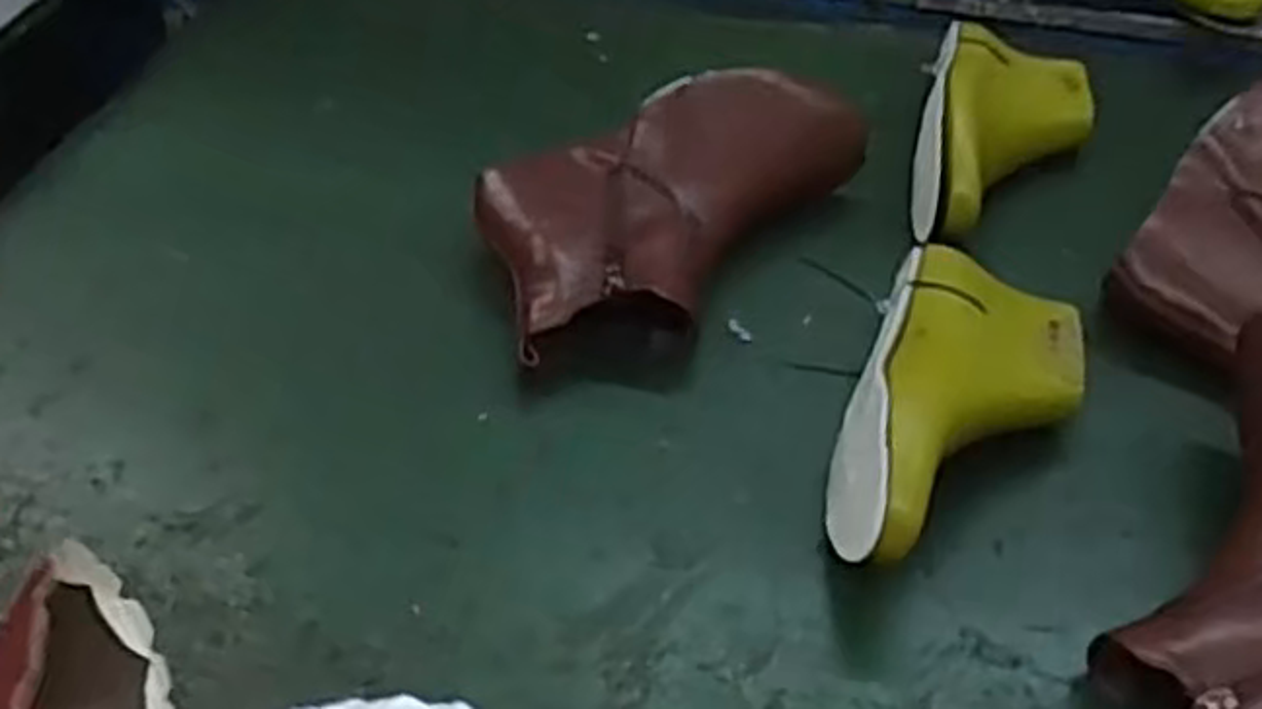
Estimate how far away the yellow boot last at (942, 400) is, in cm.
67.0
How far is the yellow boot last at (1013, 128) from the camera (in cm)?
86.6
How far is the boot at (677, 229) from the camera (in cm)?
79.7
